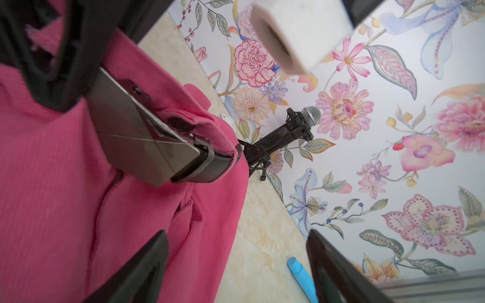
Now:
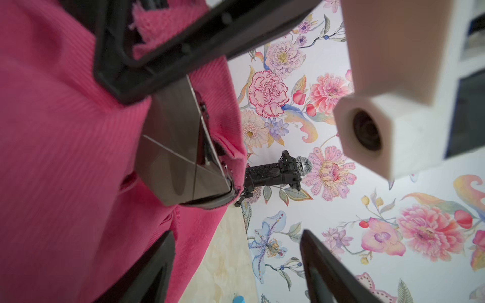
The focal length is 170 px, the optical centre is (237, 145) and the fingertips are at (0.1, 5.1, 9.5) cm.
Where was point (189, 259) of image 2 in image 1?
[223, 235]
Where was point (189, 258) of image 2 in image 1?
[223, 234]
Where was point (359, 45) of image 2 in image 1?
out of view
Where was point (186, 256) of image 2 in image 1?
[220, 233]
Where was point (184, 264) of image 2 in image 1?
[220, 240]
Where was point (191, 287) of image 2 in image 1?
[236, 260]
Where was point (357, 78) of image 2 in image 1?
out of view
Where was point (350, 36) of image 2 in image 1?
out of view
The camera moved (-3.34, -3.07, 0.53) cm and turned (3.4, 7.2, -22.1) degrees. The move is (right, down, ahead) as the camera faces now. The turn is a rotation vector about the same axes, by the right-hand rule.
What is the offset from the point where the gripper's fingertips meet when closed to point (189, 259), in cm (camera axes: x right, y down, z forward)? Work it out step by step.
In image 1: (223, 235)
Lens distortion: small, but non-square pixels can throw off triangulation
Depth ≈ 24.4 cm
Right of the camera ≈ -6.9 cm
Down from the camera ≈ 15.3 cm
From the fingertips = (right, down, depth) - fingertips = (-6.9, 15.3, 24.4) - (0.1, 5.1, 9.5) = (-7.0, 10.2, 14.9) cm
Between the fingers? no
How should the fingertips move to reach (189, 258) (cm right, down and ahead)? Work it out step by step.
In image 1: (223, 234)
Lens distortion: small, but non-square pixels can throw off triangulation
Depth ≈ 24.5 cm
Right of the camera ≈ -6.8 cm
Down from the camera ≈ 15.2 cm
From the fingertips = (right, down, depth) - fingertips = (-6.8, 15.2, 24.5) - (0.1, 5.1, 9.5) = (-6.9, 10.1, 15.0) cm
Between the fingers? no
